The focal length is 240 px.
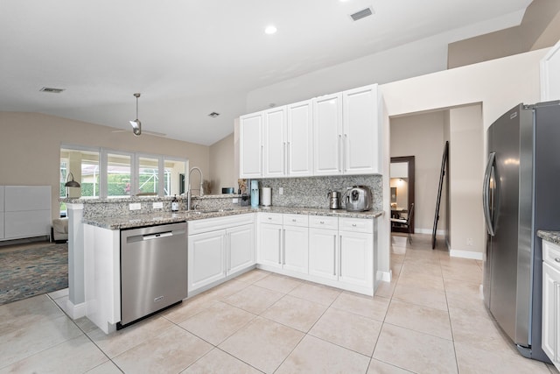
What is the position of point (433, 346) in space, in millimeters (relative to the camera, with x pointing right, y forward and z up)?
(1173, 1867, -1216)

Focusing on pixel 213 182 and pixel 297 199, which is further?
pixel 213 182

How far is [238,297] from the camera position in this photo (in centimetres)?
270

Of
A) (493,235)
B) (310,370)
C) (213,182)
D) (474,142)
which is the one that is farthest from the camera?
(213,182)

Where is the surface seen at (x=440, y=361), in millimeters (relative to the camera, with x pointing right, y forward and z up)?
(1122, 1708, -1216)

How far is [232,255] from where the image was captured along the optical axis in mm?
3105

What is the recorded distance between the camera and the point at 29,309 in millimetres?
2438

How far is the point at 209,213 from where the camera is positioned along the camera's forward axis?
281cm

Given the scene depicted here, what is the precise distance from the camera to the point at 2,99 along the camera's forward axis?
4484 millimetres

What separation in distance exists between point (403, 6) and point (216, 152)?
25.9 feet

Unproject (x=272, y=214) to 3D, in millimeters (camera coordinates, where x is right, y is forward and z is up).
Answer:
(-103, 3391, -376)

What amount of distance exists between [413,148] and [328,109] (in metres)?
4.50

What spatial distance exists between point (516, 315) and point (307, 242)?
1.92 meters

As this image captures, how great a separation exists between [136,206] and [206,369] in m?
1.86

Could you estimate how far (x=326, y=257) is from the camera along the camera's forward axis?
2.96 meters

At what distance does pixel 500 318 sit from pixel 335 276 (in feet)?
4.80

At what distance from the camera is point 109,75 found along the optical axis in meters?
3.86

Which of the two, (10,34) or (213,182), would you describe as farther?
(213,182)

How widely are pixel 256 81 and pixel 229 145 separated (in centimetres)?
489

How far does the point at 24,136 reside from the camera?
5426mm

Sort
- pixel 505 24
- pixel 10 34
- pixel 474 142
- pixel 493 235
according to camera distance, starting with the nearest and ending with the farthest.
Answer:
pixel 493 235, pixel 10 34, pixel 505 24, pixel 474 142

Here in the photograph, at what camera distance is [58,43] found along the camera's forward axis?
281 cm

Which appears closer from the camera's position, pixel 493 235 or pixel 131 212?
pixel 493 235
